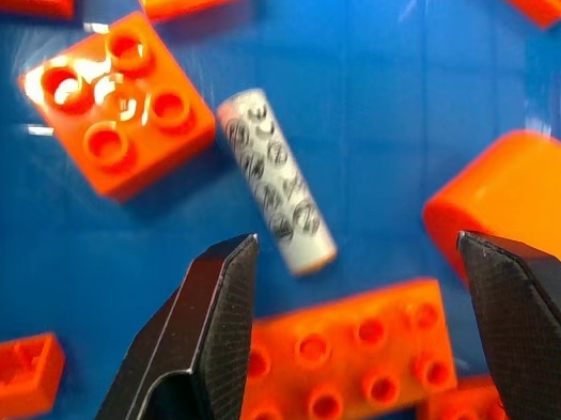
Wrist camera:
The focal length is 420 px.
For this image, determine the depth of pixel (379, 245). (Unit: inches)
Depth: 4.8 in.

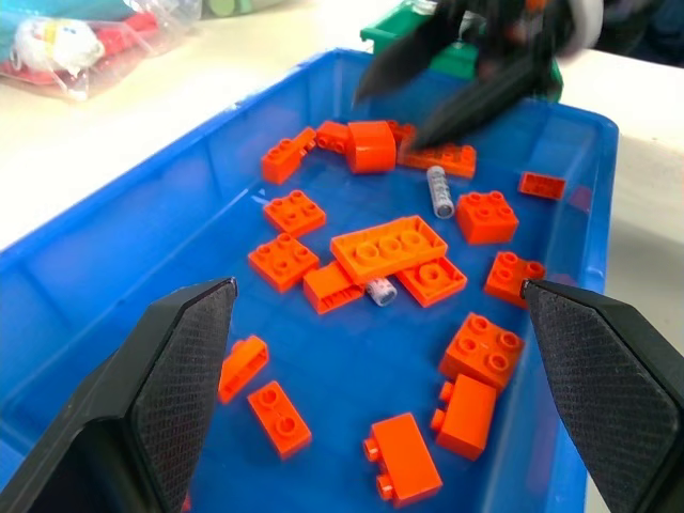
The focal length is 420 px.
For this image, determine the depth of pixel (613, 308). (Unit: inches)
Depth: 2.9 in.

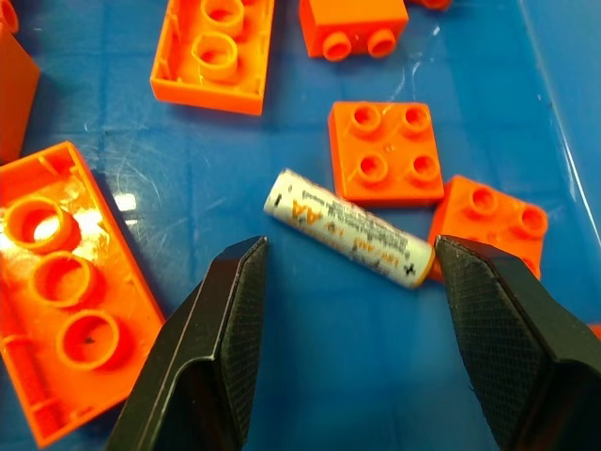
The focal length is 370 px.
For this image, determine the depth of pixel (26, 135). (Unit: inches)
Depth: 4.1 in.

